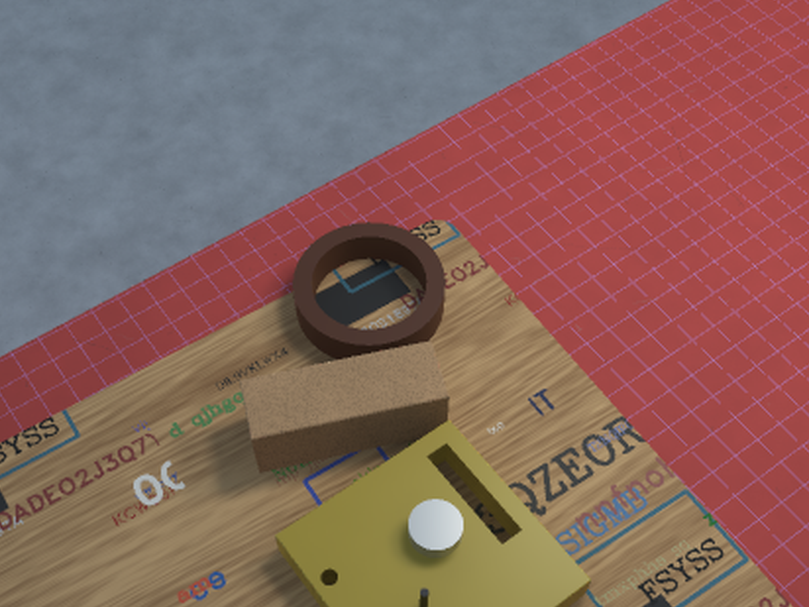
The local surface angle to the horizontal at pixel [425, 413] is 90 deg.
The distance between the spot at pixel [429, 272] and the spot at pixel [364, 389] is 4.4 in.
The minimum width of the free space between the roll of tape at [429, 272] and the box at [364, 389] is 0.7 in.
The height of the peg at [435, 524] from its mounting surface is 0.5 in.
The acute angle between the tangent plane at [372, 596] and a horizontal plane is 0 deg.
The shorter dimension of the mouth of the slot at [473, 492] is 0.6 in.
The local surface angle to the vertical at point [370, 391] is 90 deg.
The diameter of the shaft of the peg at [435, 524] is 1.2 in.
